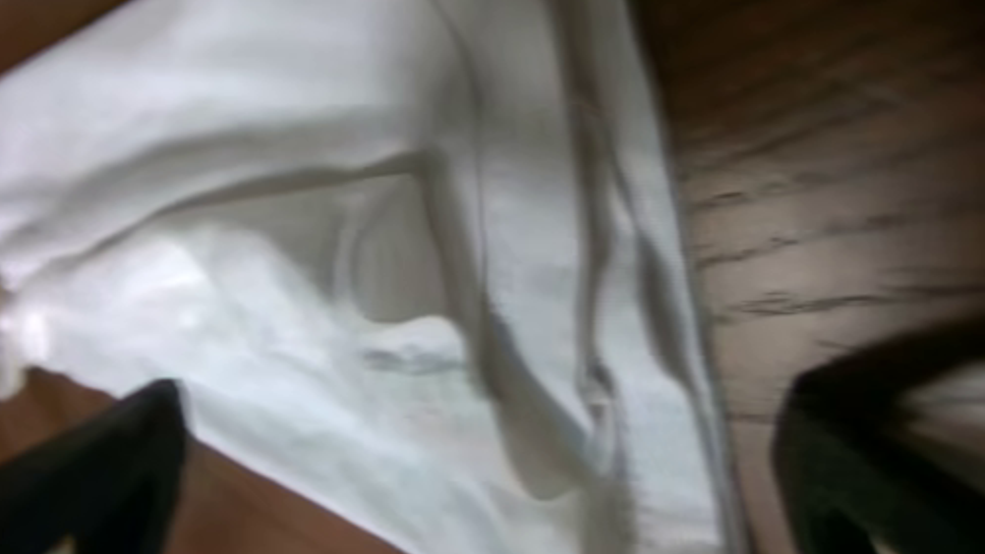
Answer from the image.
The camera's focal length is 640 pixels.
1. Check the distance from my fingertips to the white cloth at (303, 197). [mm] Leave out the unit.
77
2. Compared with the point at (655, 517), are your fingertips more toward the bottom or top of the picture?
top
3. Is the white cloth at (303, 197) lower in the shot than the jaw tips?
no
